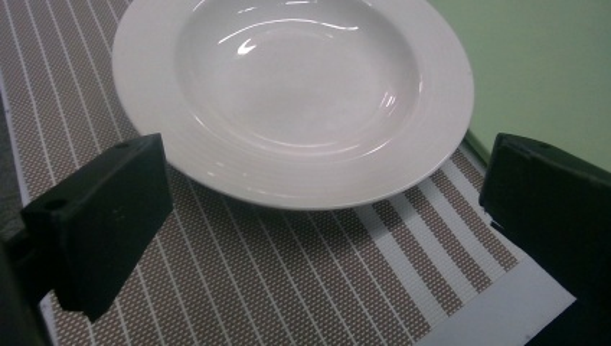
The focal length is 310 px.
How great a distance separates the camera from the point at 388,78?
0.216 meters

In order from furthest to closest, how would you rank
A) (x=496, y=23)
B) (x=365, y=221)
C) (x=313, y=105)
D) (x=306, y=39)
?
(x=496, y=23)
(x=306, y=39)
(x=313, y=105)
(x=365, y=221)

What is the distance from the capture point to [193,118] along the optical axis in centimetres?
16.4

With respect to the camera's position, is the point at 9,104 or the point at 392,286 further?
the point at 9,104

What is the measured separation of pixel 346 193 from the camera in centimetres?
15.1

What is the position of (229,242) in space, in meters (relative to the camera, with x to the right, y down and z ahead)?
(-0.040, 0.036, 0.164)

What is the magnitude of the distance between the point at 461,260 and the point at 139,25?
0.755 feet

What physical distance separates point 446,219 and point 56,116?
24.1 cm

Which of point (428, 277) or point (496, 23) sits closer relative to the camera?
point (428, 277)

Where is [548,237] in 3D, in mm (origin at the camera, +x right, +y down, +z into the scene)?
(58, 15, 74)

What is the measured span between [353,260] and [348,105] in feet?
0.325

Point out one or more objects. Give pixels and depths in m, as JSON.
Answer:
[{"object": "striped placemat", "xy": [274, 281], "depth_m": 0.158}, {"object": "white deep plate", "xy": [296, 94], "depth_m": 0.206}]

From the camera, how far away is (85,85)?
7.84 inches

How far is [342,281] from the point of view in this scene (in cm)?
16.2

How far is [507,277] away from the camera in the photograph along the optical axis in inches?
6.86

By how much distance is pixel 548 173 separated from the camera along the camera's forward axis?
0.234 feet

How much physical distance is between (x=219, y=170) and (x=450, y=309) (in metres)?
0.137

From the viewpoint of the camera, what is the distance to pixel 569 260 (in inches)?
2.75
